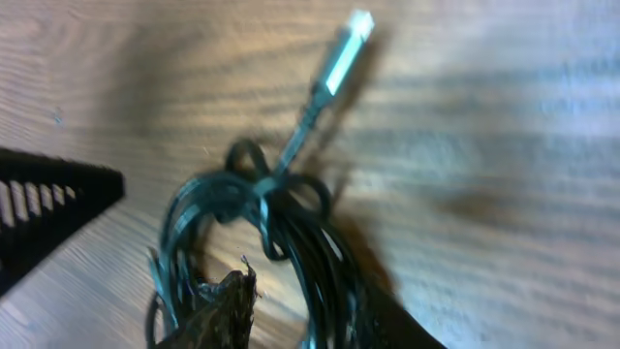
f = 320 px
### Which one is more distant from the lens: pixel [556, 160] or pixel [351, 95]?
pixel [351, 95]

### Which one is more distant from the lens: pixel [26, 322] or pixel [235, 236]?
pixel [26, 322]

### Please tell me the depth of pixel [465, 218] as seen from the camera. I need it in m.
around 0.117 metres

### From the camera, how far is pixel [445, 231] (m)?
around 0.121 metres

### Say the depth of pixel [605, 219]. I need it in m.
around 0.098 metres

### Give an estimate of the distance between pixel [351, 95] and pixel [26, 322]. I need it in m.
around 0.395 metres

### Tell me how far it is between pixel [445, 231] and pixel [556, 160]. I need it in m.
around 0.043 metres

